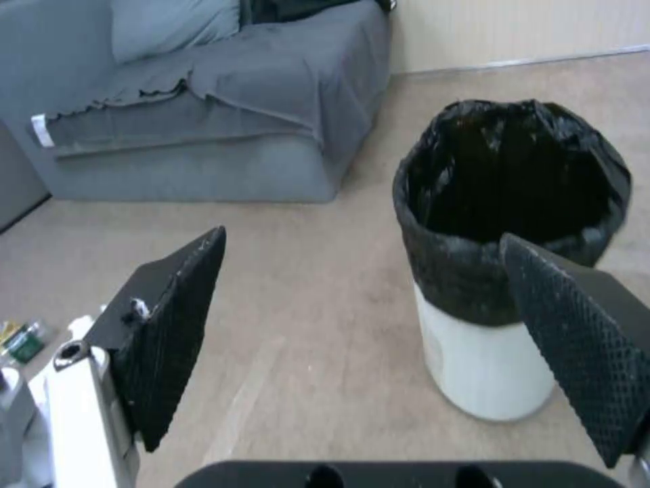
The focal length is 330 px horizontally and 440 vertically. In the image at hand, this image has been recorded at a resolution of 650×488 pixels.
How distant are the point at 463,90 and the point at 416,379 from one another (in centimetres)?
95.3

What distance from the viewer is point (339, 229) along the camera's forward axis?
2.841ft

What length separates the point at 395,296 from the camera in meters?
0.678

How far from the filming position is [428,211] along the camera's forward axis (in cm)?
51.5

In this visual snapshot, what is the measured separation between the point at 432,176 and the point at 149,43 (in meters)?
1.332

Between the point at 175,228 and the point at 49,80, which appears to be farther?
the point at 49,80

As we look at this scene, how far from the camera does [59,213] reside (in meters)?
1.435

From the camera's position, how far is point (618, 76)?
1.013 meters

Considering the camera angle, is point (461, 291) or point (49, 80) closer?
point (461, 291)

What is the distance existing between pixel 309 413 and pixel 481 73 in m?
1.168

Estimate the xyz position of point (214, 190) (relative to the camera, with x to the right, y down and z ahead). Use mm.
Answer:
(-361, -139, 1098)

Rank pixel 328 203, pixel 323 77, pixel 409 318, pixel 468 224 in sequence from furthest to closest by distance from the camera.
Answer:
pixel 328 203
pixel 323 77
pixel 409 318
pixel 468 224

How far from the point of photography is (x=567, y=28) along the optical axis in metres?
1.144

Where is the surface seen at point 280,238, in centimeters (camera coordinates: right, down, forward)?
(-11.8, -1.6, 90.0)

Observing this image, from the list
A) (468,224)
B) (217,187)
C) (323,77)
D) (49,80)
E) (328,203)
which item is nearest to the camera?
(468,224)

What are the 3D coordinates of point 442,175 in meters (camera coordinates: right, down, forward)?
(0.180, -0.082, 0.510)

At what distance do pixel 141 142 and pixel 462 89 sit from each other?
43.94 inches

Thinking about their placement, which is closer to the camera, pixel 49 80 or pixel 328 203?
pixel 328 203

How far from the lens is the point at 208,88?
2.911 ft

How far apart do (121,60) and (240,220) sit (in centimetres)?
98.0

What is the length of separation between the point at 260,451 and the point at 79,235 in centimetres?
111.7

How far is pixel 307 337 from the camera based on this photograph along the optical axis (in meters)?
0.665

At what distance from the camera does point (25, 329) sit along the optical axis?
846mm
